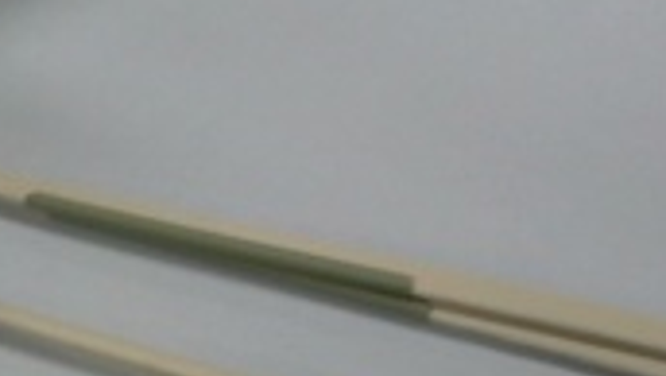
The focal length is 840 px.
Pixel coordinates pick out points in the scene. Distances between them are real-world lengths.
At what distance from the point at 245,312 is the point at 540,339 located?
0.301ft

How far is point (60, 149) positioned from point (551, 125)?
197 millimetres

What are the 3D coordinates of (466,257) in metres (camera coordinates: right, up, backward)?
(0.044, -0.024, -0.283)

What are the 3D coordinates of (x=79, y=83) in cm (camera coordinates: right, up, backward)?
(-11.5, 4.7, -37.9)

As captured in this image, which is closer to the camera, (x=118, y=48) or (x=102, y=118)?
(x=102, y=118)

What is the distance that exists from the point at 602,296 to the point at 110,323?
0.516 ft

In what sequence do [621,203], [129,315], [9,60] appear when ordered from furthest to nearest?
[9,60] > [621,203] > [129,315]

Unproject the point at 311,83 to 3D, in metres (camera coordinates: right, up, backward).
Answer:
(-0.010, 0.044, -0.365)

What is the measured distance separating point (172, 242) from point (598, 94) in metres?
0.177

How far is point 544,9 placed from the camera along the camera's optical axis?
394 mm

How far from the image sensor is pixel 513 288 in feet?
0.879

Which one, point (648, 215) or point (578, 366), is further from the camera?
point (648, 215)

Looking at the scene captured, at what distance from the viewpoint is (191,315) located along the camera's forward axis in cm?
27.1

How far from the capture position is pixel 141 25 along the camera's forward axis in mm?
413

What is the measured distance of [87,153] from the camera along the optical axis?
1.121 ft

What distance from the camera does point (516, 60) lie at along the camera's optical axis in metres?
0.366

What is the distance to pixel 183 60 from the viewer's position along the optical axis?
0.387m

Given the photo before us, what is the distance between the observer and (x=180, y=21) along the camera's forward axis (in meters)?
0.412

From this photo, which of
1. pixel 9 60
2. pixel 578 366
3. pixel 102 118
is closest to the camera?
pixel 578 366

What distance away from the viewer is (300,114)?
35.0 centimetres

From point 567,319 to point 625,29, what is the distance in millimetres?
169

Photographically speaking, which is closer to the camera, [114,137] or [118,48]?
[114,137]

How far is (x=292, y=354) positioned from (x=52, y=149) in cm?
15.2
